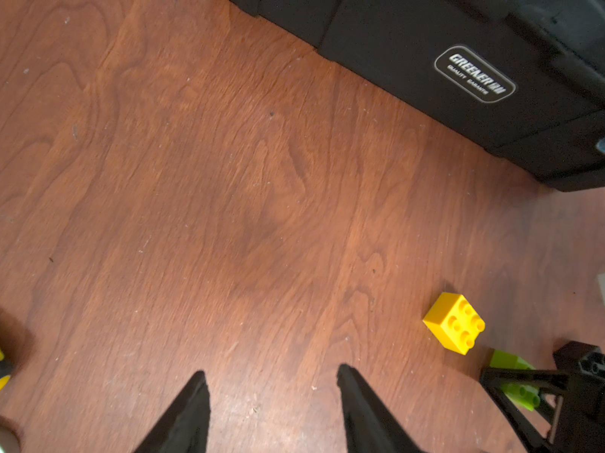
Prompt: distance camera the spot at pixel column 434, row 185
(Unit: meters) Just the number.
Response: 0.242

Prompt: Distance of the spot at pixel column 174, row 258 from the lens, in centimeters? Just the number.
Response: 16.7

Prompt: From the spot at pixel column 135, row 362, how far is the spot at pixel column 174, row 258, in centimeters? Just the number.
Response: 6.7

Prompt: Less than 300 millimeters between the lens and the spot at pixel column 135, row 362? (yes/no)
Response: Yes.

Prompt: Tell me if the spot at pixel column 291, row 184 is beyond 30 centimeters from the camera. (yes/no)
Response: No.

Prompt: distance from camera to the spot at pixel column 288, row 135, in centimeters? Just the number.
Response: 20.1

